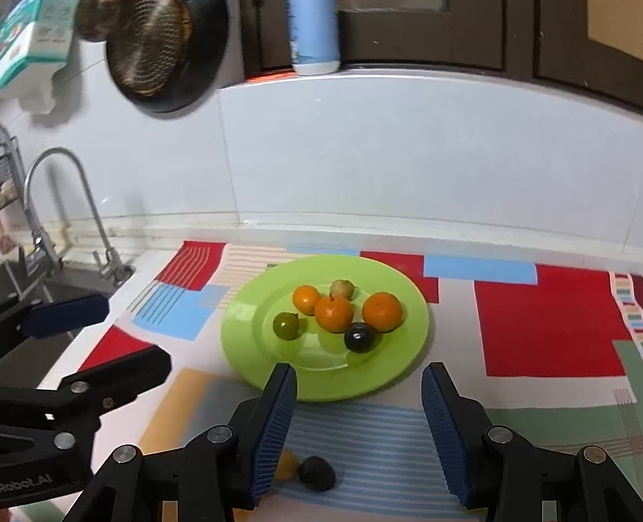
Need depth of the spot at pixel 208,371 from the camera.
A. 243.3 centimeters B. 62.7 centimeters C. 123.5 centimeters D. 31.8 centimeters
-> D
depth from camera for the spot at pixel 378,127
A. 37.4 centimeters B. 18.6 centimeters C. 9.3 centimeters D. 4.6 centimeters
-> A
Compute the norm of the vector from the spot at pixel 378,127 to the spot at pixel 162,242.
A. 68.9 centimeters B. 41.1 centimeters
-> B
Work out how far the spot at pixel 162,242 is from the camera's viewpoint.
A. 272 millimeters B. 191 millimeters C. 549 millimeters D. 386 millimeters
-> C
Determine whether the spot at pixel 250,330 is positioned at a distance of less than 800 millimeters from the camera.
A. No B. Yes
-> B
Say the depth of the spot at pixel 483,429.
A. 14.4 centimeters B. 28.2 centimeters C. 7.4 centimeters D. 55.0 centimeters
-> C
